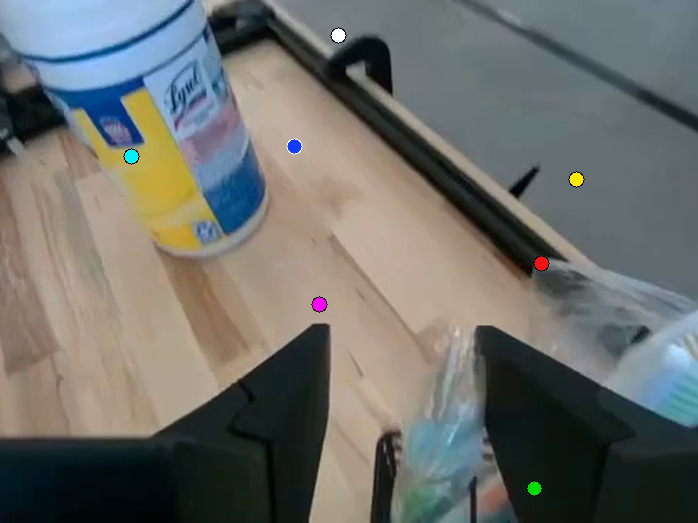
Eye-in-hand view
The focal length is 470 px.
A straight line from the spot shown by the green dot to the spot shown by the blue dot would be 42 cm long.
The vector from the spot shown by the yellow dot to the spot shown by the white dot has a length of 134 cm.
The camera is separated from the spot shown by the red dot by 33 cm.
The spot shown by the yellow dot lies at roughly 153 cm from the camera.
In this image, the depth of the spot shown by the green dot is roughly 8 cm.
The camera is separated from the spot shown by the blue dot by 46 cm.
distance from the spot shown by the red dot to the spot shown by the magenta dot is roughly 16 cm
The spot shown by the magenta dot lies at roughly 35 cm from the camera.
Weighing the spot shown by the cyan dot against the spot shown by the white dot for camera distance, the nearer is the spot shown by the cyan dot.
